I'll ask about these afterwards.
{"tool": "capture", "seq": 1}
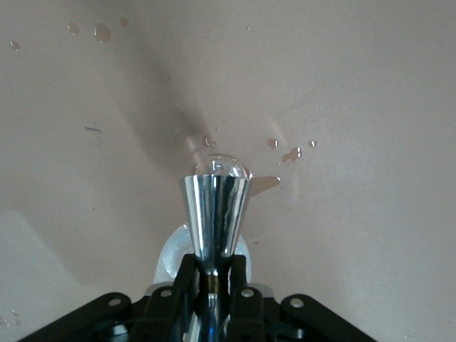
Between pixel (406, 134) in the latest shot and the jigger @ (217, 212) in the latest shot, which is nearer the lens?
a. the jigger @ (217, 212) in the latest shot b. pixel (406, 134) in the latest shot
a. the jigger @ (217, 212) in the latest shot
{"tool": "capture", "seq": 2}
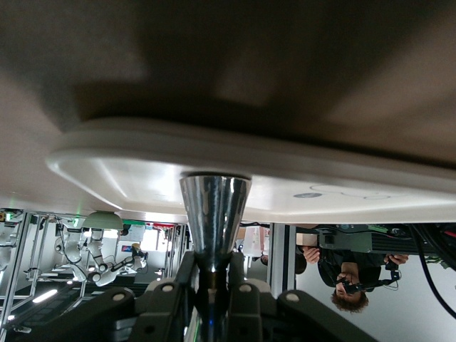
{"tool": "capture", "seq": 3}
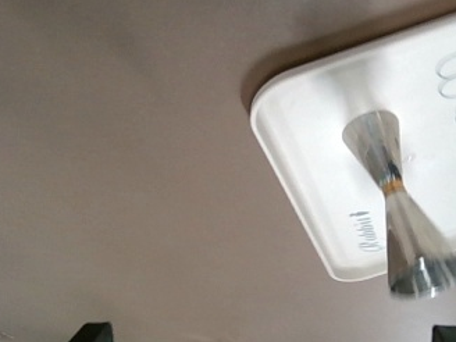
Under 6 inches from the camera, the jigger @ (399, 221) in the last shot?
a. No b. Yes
a. No
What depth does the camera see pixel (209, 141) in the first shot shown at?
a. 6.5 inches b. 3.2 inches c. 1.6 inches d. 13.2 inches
d. 13.2 inches
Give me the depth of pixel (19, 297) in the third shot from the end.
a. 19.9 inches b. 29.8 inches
a. 19.9 inches
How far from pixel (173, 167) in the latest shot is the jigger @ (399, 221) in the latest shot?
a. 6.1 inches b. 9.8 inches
a. 6.1 inches
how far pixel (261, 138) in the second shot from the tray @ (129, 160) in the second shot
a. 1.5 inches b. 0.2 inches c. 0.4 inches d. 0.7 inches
a. 1.5 inches
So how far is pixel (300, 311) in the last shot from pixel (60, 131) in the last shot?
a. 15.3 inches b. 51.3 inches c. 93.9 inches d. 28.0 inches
a. 15.3 inches
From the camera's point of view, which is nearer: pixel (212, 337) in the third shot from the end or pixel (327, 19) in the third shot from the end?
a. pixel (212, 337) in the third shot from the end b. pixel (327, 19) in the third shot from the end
a. pixel (212, 337) in the third shot from the end
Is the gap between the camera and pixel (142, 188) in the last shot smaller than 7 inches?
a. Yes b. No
b. No
